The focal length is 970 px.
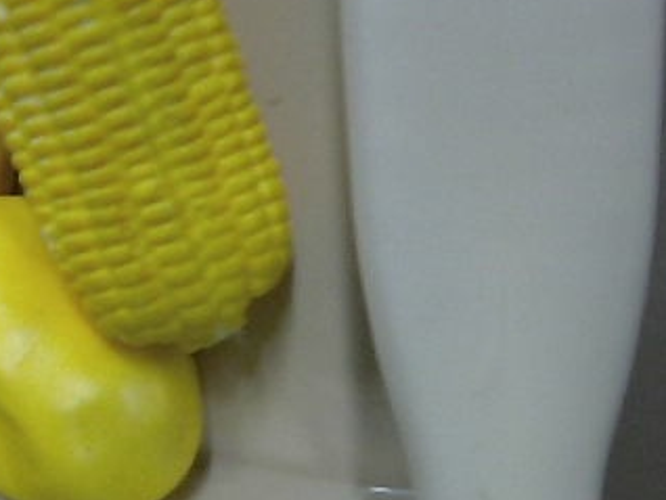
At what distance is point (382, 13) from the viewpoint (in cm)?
12.6

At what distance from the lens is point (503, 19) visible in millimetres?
124

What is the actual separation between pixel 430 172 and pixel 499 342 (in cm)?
2.4

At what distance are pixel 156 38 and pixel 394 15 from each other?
0.074 metres

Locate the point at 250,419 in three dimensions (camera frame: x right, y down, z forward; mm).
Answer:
(-19, 39, 225)

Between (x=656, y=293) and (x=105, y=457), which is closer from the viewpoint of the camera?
(x=105, y=457)

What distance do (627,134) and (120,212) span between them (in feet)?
0.346

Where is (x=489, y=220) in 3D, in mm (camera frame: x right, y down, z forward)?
(20, -4, 126)

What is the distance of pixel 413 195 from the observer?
0.417ft

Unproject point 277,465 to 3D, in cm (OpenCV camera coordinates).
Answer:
(-1.3, 4.9, 22.1)

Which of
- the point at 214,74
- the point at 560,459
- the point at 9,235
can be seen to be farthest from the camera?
the point at 9,235

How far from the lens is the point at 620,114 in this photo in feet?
0.407

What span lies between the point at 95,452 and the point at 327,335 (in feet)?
0.179

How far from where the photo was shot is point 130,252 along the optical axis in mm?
195

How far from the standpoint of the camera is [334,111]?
205 mm

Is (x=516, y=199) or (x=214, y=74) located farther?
(x=214, y=74)

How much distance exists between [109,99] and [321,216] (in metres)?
0.050

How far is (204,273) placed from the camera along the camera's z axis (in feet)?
0.647

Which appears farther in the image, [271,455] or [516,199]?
[271,455]

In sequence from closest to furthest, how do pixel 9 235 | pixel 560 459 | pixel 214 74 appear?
pixel 560 459 < pixel 214 74 < pixel 9 235

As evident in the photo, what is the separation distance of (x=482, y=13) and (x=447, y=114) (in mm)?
14

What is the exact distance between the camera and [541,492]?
0.406 feet

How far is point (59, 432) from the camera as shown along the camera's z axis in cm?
20.6
